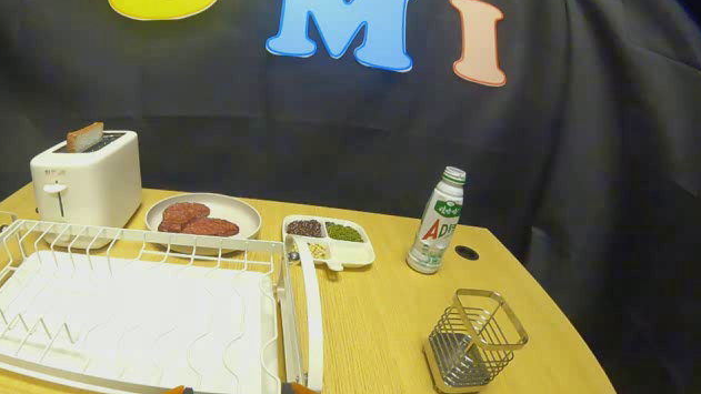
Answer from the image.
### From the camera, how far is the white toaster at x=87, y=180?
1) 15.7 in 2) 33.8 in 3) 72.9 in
1)

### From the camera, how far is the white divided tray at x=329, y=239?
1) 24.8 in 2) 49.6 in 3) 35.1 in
1)

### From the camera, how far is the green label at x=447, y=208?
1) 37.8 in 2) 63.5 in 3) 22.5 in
3)

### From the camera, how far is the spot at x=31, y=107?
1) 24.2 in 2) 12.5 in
1)

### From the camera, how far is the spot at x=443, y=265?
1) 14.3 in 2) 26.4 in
2)

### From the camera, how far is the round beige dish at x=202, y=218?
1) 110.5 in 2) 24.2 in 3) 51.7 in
2)

